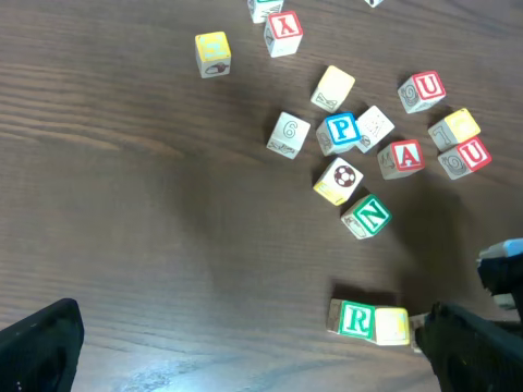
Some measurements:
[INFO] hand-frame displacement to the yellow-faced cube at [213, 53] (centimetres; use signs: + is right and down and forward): -4, -5, +29
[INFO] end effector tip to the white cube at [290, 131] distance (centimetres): 26
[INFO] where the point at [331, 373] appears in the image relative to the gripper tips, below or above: below
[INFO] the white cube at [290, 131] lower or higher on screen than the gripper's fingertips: higher
